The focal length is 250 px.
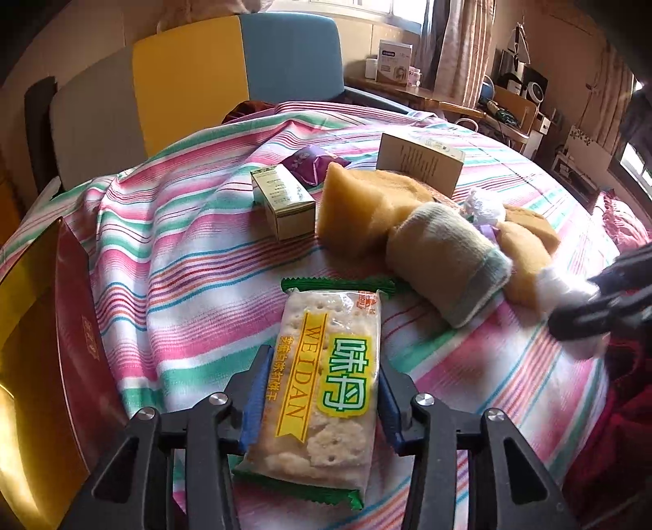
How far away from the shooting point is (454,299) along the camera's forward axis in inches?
5.02

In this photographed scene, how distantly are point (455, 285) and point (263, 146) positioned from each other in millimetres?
253

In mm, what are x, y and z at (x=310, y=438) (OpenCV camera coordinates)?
(-4, 59, 84)

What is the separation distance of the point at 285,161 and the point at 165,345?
0.649ft

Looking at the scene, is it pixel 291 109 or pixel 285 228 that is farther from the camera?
pixel 291 109

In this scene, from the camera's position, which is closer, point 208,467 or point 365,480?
point 208,467

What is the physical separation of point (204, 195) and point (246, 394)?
0.671ft

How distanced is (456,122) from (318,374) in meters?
1.126

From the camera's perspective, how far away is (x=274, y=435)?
86 millimetres

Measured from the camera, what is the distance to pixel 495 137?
3.801 ft

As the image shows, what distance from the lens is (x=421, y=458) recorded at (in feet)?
0.181

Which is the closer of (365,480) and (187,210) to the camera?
(365,480)

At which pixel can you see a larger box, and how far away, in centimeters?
(420, 161), 23.3 centimeters

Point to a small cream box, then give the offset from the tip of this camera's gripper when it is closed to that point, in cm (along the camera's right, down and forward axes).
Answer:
(283, 204), offset (-2.5, -8.9, 3.1)

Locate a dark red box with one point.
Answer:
(69, 347)

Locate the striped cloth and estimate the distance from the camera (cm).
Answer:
[183, 253], 15.8 cm

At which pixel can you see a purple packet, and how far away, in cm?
(312, 163), 21.6 cm

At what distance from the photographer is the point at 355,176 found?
16.0 centimetres

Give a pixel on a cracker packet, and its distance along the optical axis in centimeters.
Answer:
(322, 387), 9.7 centimeters

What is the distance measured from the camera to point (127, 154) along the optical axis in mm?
554

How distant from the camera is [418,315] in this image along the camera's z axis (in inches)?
5.77

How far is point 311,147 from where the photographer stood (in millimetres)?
230

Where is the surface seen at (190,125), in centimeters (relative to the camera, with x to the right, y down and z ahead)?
(-41.8, -51.2, 60.9)
